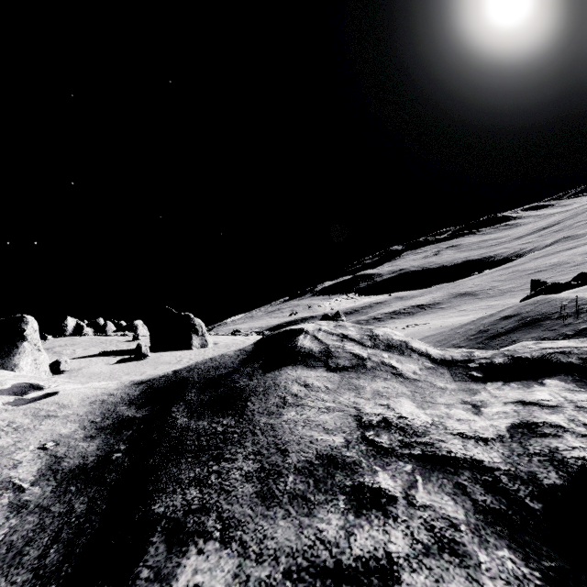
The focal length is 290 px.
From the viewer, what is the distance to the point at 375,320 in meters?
64.9

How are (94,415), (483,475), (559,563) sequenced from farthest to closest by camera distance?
(94,415)
(483,475)
(559,563)

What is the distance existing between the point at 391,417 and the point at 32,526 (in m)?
4.51

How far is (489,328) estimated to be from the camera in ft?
28.1

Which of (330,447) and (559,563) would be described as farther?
(330,447)

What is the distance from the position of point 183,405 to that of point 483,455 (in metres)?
4.38

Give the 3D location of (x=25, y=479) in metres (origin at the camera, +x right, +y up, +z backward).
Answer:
(-3.85, -2.66, -4.21)

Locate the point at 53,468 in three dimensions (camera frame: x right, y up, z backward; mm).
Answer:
(-3604, -2625, -4410)

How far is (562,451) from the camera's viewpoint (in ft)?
9.44

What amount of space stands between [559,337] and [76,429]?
964 centimetres

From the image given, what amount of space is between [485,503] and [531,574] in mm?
504

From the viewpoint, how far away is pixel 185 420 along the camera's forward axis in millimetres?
4598

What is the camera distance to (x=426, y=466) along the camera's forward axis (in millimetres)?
2992

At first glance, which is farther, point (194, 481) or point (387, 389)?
point (387, 389)

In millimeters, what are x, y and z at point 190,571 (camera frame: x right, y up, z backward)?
(-828, -2234, -2355)

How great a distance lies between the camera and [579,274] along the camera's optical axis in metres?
14.3

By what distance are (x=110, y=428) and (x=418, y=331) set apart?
14133mm

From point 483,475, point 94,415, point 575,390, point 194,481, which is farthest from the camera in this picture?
point 94,415

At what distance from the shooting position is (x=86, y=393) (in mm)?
6703

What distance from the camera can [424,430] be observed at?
355 cm

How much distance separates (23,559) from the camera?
309 cm

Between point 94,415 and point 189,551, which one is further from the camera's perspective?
point 94,415

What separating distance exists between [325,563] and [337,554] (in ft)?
0.39
